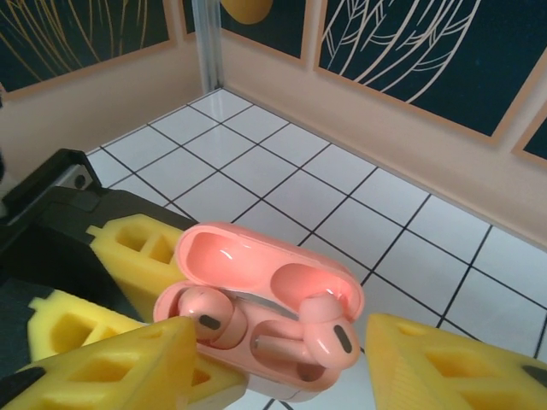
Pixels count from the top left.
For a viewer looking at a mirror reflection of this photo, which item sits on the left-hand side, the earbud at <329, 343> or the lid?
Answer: the earbud
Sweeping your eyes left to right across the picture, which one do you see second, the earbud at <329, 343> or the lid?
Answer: the earbud
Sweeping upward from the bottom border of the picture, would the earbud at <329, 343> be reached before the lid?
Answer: yes
